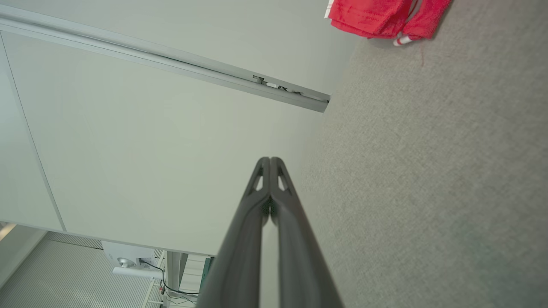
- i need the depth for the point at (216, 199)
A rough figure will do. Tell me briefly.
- The estimated depth of the point at (216, 199) from the camera is 38 inches.
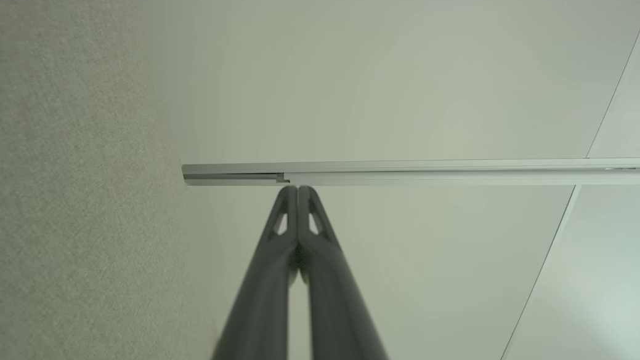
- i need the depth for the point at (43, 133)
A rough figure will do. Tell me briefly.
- The estimated depth of the point at (43, 133) from the camera is 7 inches.
